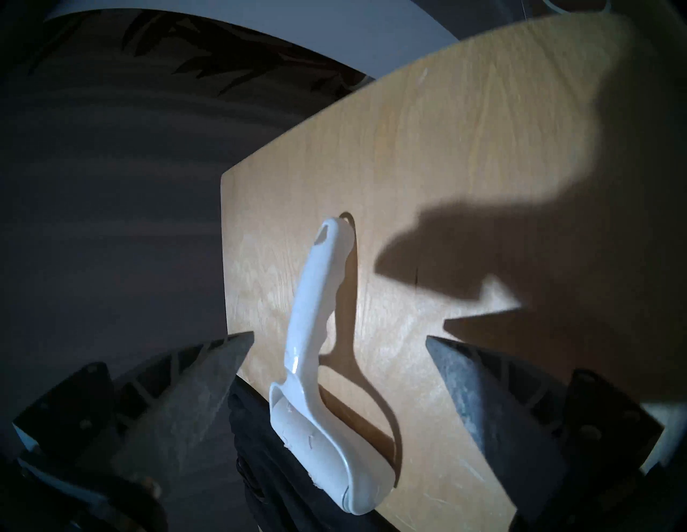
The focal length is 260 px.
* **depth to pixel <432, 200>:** 0.128m.
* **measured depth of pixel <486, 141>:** 0.104m.
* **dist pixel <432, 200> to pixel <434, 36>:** 0.432m.
